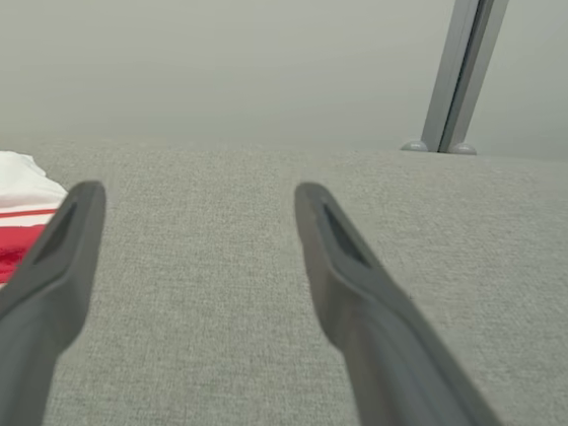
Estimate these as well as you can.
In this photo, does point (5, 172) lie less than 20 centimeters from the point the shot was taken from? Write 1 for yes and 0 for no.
0
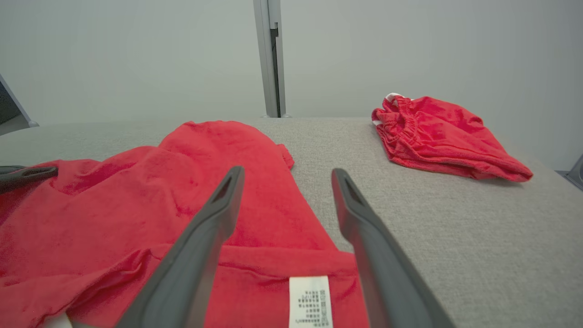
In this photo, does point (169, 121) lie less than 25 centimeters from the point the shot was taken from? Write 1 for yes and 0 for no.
0
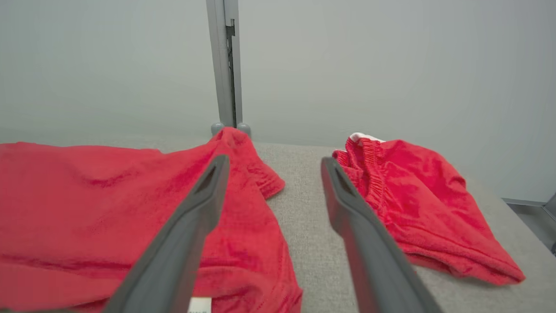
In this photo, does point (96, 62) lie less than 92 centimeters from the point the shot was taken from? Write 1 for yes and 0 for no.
1
